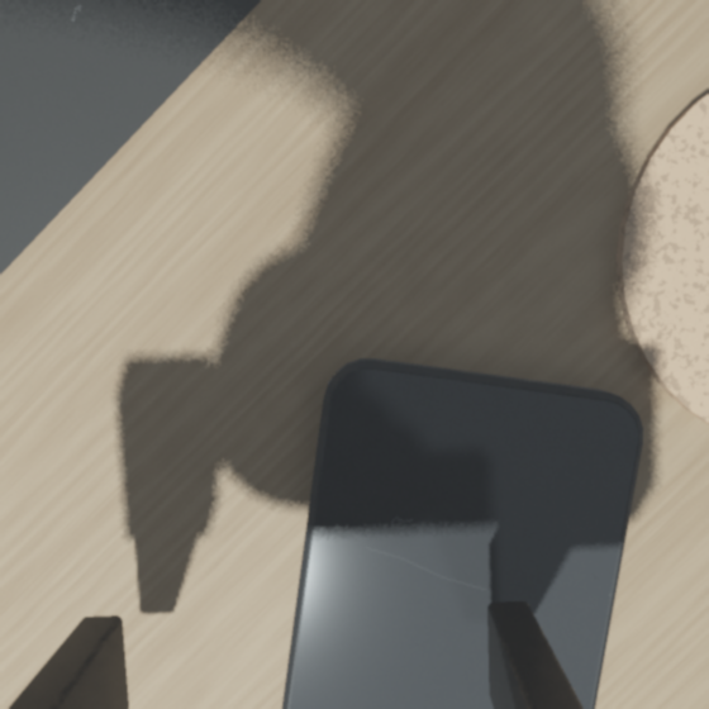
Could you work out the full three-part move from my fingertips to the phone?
right: 35 mm, up: 22 mm, forward: 17 mm

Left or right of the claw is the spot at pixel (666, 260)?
right

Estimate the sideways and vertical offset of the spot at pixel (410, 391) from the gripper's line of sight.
right: 24 mm, up: 56 mm

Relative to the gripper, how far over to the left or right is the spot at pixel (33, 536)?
left: 71 mm

